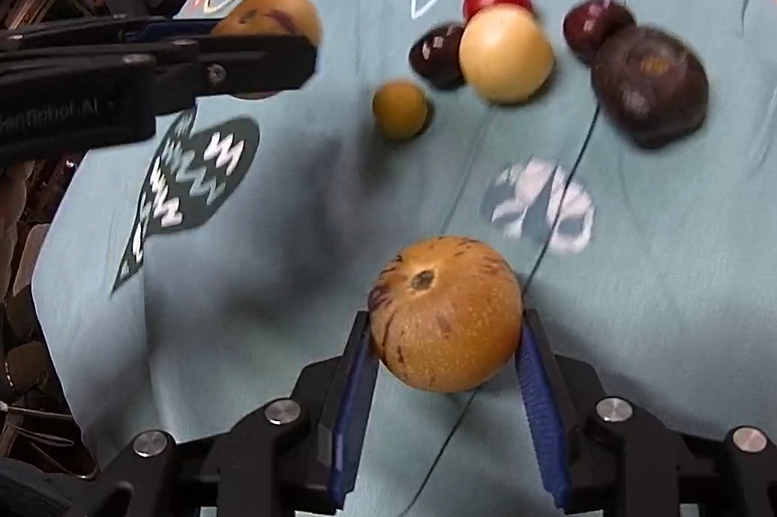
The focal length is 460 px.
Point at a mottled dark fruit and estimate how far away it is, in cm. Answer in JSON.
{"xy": [437, 51], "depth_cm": 19.4}
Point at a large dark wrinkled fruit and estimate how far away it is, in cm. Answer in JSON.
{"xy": [649, 82], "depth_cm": 14.5}
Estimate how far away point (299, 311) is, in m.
0.185
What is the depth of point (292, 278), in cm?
19.5
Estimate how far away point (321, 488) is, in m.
0.062
